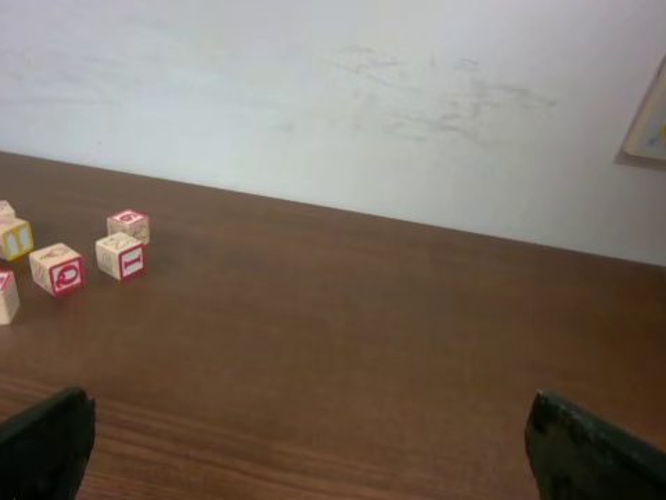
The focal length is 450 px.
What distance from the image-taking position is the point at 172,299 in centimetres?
39.7

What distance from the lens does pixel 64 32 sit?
0.547 m

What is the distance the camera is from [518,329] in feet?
1.469

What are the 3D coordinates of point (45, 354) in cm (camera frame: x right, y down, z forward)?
(-21.0, 7.6, 31.5)

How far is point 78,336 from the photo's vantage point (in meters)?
0.336

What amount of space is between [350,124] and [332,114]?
26 millimetres

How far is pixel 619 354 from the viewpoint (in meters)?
0.440

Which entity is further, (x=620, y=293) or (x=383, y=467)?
(x=620, y=293)

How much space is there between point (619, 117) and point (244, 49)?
0.462m

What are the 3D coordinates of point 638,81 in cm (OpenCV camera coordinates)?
(35.5, -19.6, 53.8)

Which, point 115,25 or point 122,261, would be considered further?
point 115,25

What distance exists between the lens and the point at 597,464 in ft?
0.247

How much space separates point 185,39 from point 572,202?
542 mm

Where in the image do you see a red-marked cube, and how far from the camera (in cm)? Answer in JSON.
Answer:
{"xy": [56, 268], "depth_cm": 36.2}

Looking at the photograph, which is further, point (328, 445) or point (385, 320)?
point (385, 320)

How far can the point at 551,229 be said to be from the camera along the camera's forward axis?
633 millimetres

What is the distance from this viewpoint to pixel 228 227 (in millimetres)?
535

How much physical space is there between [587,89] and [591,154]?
83mm
